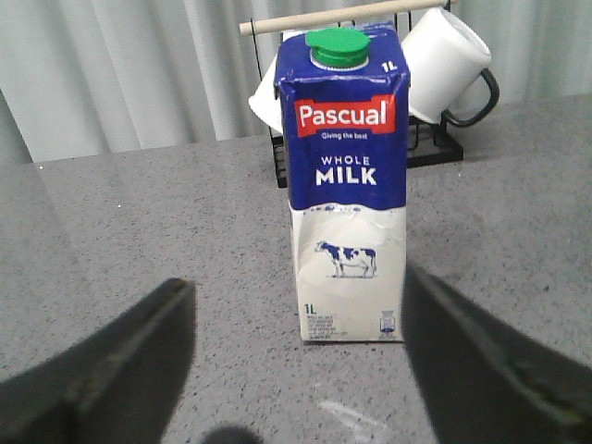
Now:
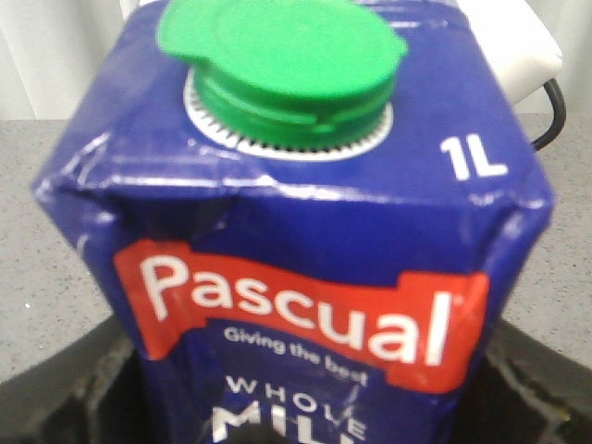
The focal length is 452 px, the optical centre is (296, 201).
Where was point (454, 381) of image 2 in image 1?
[391, 127]
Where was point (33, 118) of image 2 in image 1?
[146, 149]
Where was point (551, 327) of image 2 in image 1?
[513, 217]
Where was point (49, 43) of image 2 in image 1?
[157, 94]
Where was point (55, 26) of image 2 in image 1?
[161, 81]
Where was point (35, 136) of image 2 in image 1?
[152, 158]
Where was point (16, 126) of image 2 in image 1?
[136, 154]
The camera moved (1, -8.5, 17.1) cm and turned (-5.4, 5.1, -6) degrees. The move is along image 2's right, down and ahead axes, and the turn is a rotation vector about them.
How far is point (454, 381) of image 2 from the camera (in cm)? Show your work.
Match in image 1: (391, 127)
Lens distortion: small
Corrected for the turn = (391, 127) rotated by (5.4, -5.1, 6) degrees = (361, 92)
Disparity in y = 92 - 381 = -289 px
Pixels from centre = 92 - 201 = -109 px
Depth = (focal length * move down - pixels from centre * move ahead) / disparity = (452 * (-8.5) - (-109) * 17.1) / (-289) = (-3842 - (-1863.9)) / (-289) = -1978.1 / (-289) = 6.8 cm
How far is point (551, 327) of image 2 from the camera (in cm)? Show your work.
Match in image 1: (513, 217)
Lens distortion: small
Corrected for the turn = (513, 217) rotated by (5.4, -5.1, 6) degrees = (465, 194)
Disparity in y = 194 - 327 = -133 px
Pixels from centre = 194 - 201 = -7 px
Depth = (focal length * move down - pixels from centre * move ahead) / disparity = (452 * (-8.5) - (-7) * 17.1) / (-133) = (-3842 - (-119.7)) / (-133) = -3722.3 / (-133) = 28.0 cm
